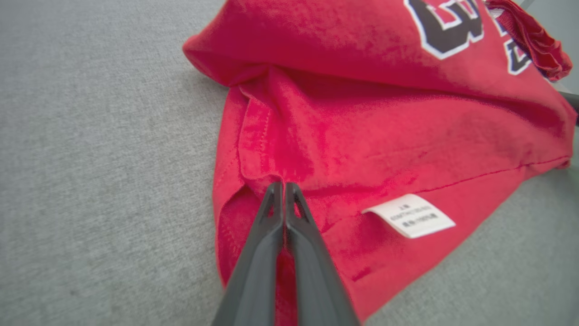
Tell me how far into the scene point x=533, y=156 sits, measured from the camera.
approx. 5.8 inches
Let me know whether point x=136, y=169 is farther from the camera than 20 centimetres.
no
